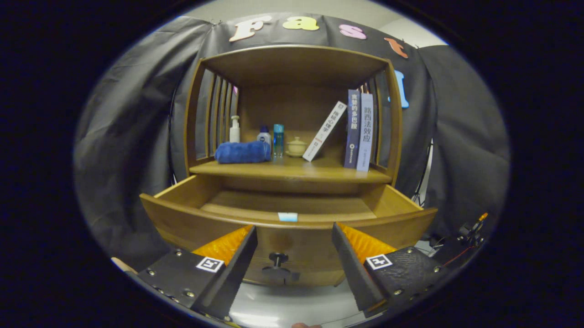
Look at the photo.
is the surface at (x=275, y=162) nearer to camera compared to the surface at (x=325, y=96)
(Y/N)
Answer:
Y.
Give me the range from the camera to the surface at (x=203, y=150). No need to be exact. Answer in a sentence.
Answer:
The surface at (x=203, y=150) has a depth from the camera of 647 millimeters.
Report the point-to-point distance between the surface at (x=203, y=150) and the surface at (x=325, y=96). No need to be exact. Answer in a sentence.
Answer:
A straight line from the surface at (x=203, y=150) to the surface at (x=325, y=96) would be 652 millimeters long.
What distance is the surface at (x=424, y=171) from the camera at? No need to be exact. Answer in a sentence.
Answer:
The surface at (x=424, y=171) sits 719 millimeters from the camera.
Measure how far the surface at (x=424, y=171) and the surface at (x=308, y=78) are from each other. No need to be exact. Answer in a sentence.
Answer:
The surface at (x=424, y=171) and the surface at (x=308, y=78) sit about 938 millimeters from each other.
